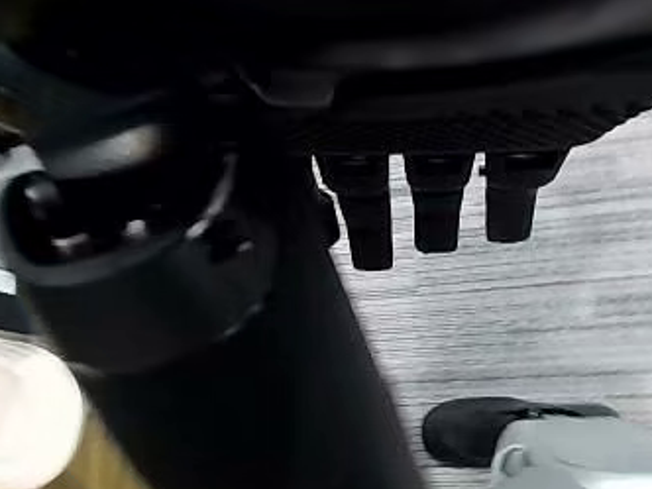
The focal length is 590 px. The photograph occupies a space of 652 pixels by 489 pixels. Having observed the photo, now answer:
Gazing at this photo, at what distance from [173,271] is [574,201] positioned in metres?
0.61

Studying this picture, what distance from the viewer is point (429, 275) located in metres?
0.64

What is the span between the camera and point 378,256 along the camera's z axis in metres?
0.14

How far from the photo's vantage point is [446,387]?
0.60 m

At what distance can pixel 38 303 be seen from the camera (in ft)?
0.20

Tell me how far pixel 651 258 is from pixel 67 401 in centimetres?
52.7

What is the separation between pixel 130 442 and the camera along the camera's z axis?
0.07 meters

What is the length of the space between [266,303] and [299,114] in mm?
20

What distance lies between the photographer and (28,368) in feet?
1.28

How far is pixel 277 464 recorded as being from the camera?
72 mm

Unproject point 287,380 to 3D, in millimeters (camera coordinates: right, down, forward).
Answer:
(-4, 16, 69)

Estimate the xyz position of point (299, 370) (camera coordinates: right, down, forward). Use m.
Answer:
(-0.003, 0.015, 0.069)

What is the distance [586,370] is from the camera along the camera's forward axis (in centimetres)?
56.2

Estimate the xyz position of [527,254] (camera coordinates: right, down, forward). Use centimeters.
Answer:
(21.1, 0.9, 60.5)

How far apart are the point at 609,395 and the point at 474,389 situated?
13.2cm

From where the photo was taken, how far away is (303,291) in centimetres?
6.9

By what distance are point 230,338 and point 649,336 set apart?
1.938 ft

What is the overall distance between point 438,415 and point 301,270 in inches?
20.93
